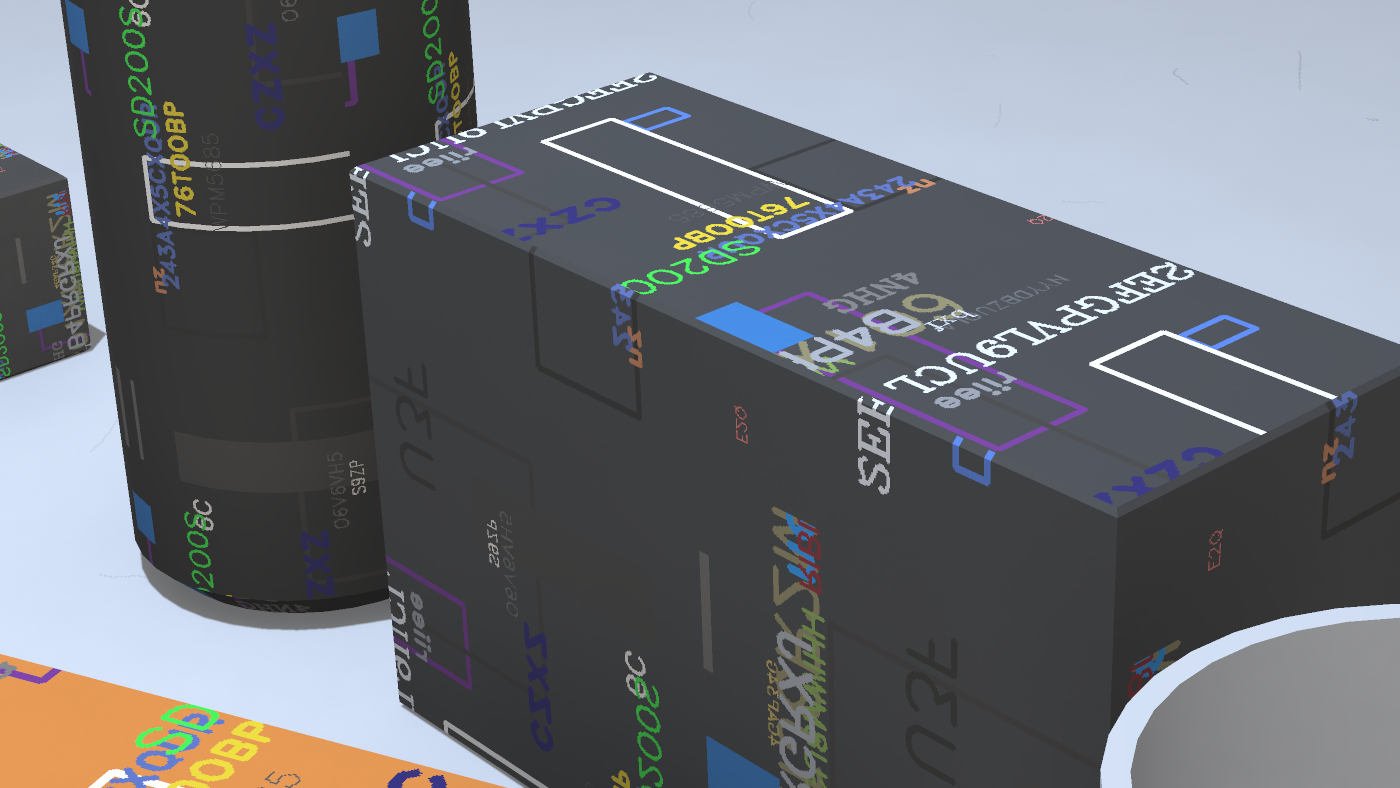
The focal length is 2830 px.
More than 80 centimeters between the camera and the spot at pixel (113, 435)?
No.
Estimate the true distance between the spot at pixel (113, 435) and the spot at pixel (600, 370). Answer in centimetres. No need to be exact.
approx 20 centimeters
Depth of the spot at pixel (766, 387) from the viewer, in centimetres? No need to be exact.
36 centimeters, roughly.
